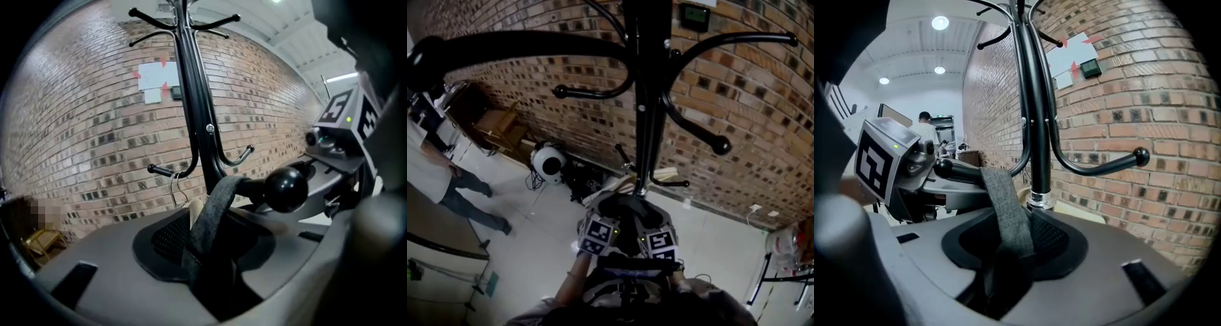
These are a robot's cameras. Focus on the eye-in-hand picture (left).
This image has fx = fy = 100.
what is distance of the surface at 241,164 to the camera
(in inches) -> 26.4 in.
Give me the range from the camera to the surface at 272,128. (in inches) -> 30.5 in.
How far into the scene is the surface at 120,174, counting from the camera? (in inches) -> 16.6 in.
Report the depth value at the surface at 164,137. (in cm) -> 48.6 cm.
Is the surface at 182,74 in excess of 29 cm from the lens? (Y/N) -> N.
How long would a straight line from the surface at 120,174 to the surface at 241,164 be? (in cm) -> 76.8 cm.
